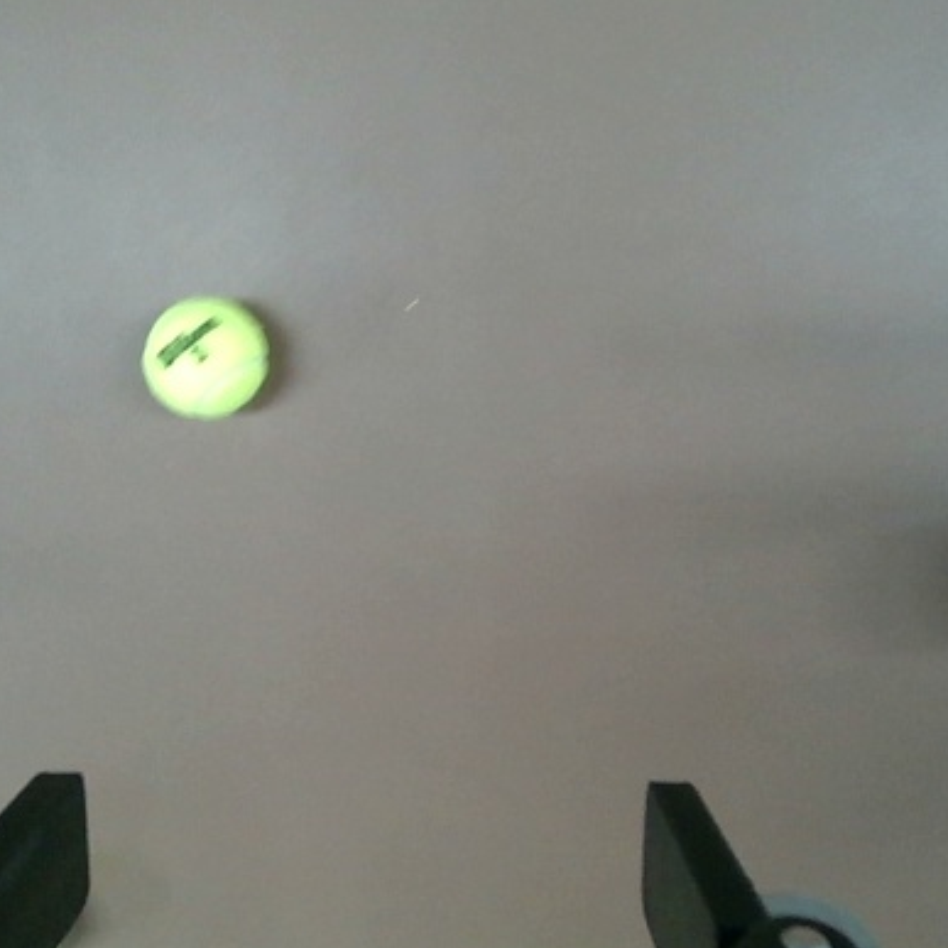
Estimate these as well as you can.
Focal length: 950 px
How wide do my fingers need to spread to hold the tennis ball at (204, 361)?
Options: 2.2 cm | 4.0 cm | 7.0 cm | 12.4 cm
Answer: 7.0 cm
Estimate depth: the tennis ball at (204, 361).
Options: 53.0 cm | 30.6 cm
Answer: 53.0 cm
